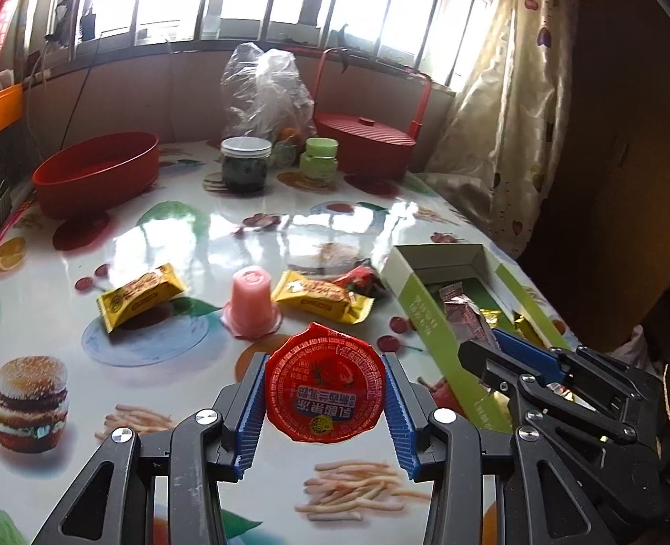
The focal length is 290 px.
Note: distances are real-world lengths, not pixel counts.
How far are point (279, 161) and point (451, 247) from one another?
307mm

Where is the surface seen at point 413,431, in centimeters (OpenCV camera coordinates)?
(2.3, 4.4, 7.1)

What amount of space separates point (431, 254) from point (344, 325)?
135mm

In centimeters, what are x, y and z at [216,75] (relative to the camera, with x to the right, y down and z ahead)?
(-23.3, -40.5, 46.2)

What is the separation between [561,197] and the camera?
2.374ft

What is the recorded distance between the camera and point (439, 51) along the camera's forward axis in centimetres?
64.3

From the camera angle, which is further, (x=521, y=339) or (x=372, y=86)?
(x=372, y=86)

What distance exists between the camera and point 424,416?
0.251ft

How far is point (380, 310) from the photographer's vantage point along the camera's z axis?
0.862 feet

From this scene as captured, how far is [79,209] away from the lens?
0.848ft

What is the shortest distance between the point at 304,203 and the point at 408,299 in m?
0.20

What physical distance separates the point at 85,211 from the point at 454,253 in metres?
0.47

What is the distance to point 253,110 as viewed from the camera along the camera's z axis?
0.40 meters

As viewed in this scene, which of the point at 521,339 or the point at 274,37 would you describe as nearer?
the point at 521,339

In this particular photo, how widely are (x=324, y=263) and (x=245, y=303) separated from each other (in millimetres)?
114

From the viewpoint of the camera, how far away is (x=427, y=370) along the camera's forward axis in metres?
0.22

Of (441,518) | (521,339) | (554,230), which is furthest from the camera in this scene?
(554,230)

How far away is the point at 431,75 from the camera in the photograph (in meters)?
0.70

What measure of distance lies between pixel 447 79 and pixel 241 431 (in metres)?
0.97

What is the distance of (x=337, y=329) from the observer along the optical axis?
23.4 cm

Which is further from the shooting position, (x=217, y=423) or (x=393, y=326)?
(x=393, y=326)

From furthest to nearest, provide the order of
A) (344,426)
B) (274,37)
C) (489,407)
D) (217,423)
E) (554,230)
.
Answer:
(554,230), (274,37), (489,407), (344,426), (217,423)

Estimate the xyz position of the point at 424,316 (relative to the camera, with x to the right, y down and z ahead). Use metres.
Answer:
(0.077, 0.037, 0.241)
